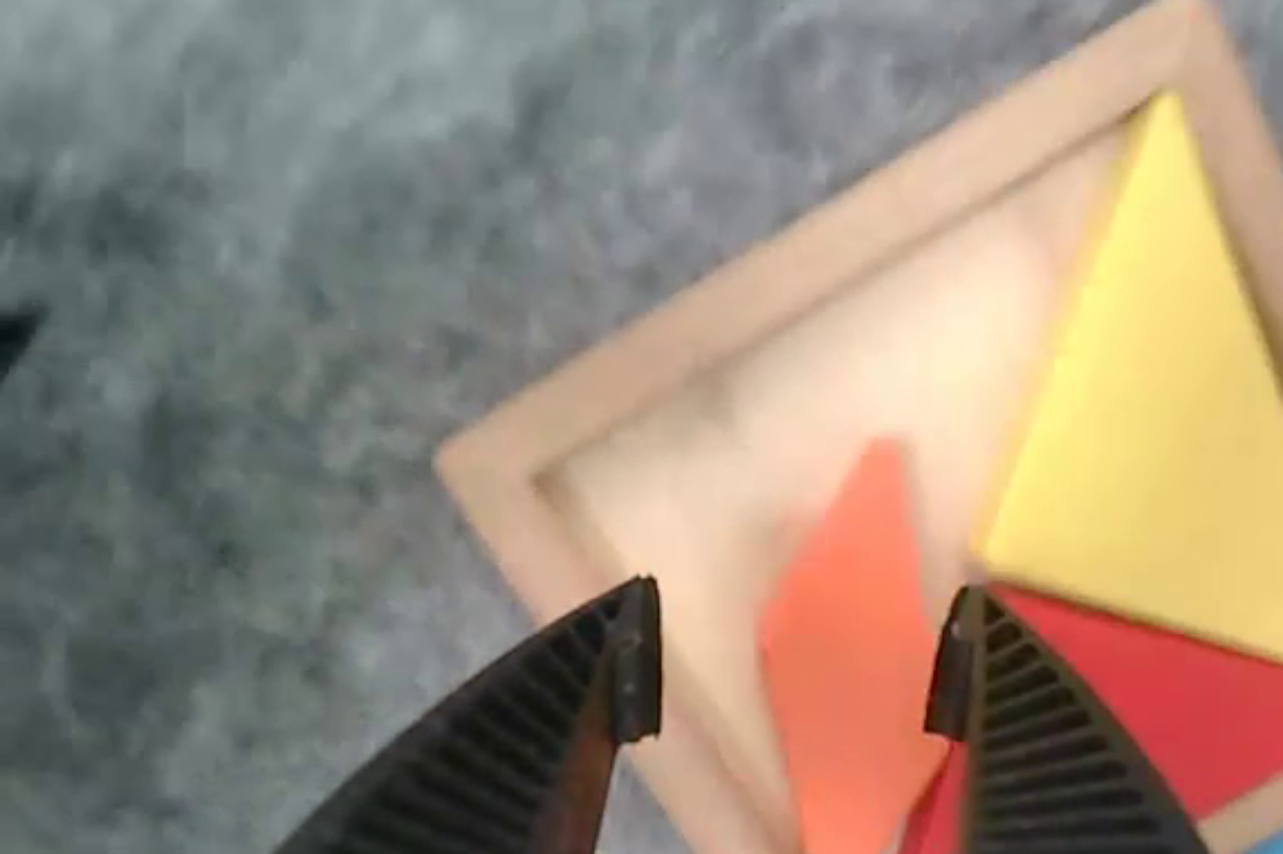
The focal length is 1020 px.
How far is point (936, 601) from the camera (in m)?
0.158
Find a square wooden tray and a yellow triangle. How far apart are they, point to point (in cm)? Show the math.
Square wooden tray: pixel (743, 310), depth ≈ 14.4 cm
Yellow triangle: pixel (1180, 411), depth ≈ 15.1 cm
Offset in the image plane ≈ 6.6 cm
Depth offset = 15.1 − 14.4 = 0.7 cm
Distance = √(offset in the image plane² + depth offset²) = √(6.6² + 0.7²) = 6.6 cm
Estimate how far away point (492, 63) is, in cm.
14.3
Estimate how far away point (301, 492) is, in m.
0.152
